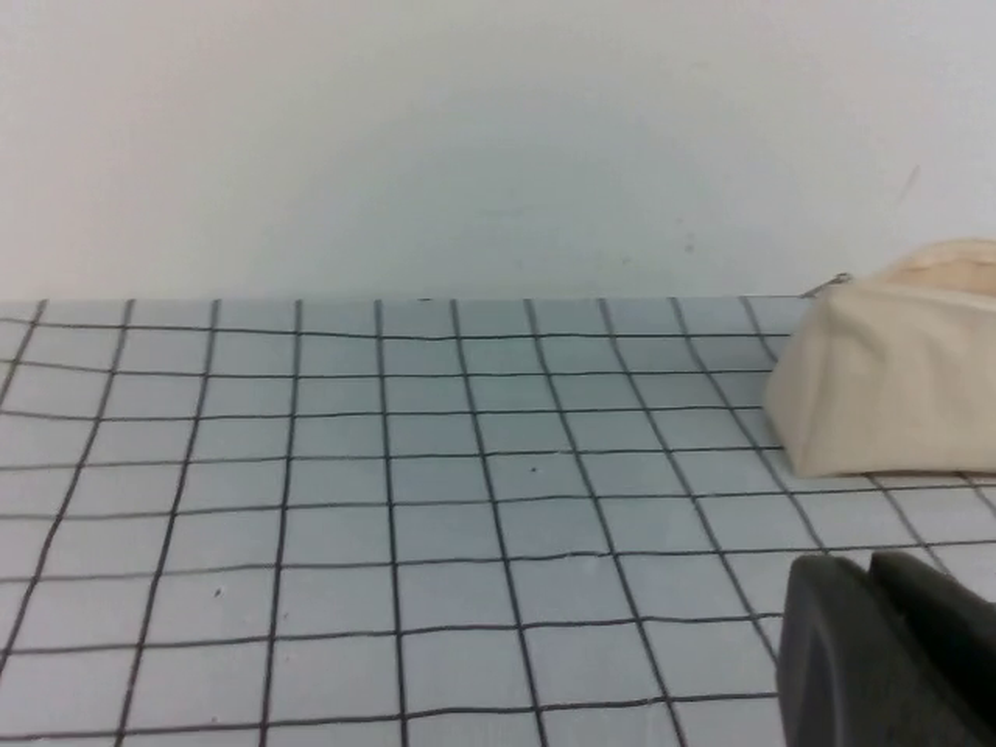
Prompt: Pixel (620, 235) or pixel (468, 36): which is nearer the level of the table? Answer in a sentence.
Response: It's pixel (620, 235).

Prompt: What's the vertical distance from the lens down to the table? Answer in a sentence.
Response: It's 11.3 inches up.

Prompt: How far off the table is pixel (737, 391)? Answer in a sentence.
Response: It's 0.0 inches up.

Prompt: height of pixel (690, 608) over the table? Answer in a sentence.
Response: It's 0.0 inches up.

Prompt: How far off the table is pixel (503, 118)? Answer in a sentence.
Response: Its height is 5.0 inches.

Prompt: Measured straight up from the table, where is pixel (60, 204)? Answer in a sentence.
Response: It's 2.8 inches up.

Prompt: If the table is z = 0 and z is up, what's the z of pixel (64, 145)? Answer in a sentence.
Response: Its height is 4.2 inches.

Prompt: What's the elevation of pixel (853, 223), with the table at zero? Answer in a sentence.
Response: Its height is 2.3 inches.

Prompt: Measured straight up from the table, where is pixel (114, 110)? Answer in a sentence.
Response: Its height is 5.0 inches.

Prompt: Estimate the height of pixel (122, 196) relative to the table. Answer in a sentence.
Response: Its height is 3.0 inches.

